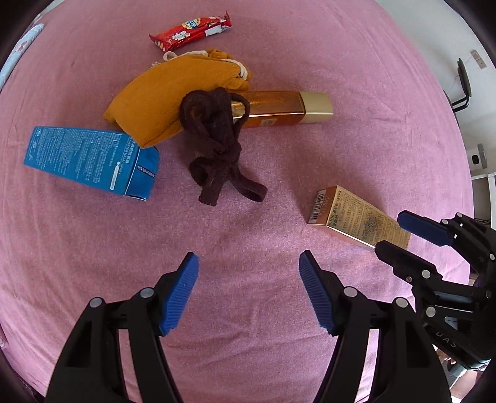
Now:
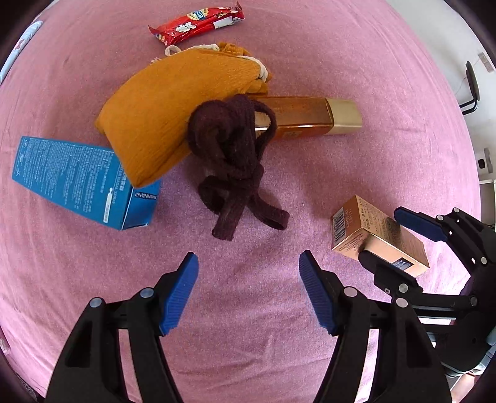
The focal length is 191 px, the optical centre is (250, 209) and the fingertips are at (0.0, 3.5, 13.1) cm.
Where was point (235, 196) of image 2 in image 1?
[216, 167]
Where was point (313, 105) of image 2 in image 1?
[287, 97]
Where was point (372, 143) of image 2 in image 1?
[346, 130]
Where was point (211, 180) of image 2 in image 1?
[199, 160]
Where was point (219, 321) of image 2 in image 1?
[206, 289]
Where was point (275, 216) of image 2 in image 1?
[253, 187]
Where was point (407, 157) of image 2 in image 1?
[384, 144]
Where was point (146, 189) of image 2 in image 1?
[147, 165]
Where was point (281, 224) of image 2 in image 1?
[258, 194]
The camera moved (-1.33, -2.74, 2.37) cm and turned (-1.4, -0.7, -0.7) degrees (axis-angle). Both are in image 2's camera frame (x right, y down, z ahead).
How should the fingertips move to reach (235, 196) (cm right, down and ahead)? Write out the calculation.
Match in image 1: (216, 167)
Lens distortion: small
With the camera's turn undone = (216, 167) rotated by (1.4, 0.7, 0.7) degrees = (219, 162)
Disparity in y = 162 - 196 = -34 px
Pixels from centre = 162 - 209 = -47 px
Depth = (focal length * move down - pixels from centre * move ahead) / disparity = (191 * (-2.74) - (-47) * 2.37) / (-34) = (-523.34 - (-111.39)) / (-34) = -411.95 / (-34) = 12.1 cm
Right of the camera = (x - centre x) * depth / focal length = (235 - 250) * 12.1 / 191 = -1.0 cm
Down from the camera = (y - centre y) * depth / focal length = (196 - 209) * 12.1 / 191 = -0.8 cm
Offset = (right, down, depth) - fingertips = (-1.0, -0.8, 12.1) - (0.0, 3.5, 13.1) = (-1.0, -4.3, -1.0) cm
If I closed now, would that point be between the fingertips? no
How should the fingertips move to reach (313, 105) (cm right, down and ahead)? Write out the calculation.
Match in image 1: (287, 97)
Lens distortion: too large to triangulate
Depth: about 13.9 cm
Right of the camera: about 5.4 cm
Down from the camera: about -8.8 cm
Offset = (right, down, depth) - fingertips = (5.4, -8.8, 13.9) - (0.0, 3.5, 13.1) = (5.4, -12.3, 0.8) cm
If I closed now, would that point be between the fingertips? no
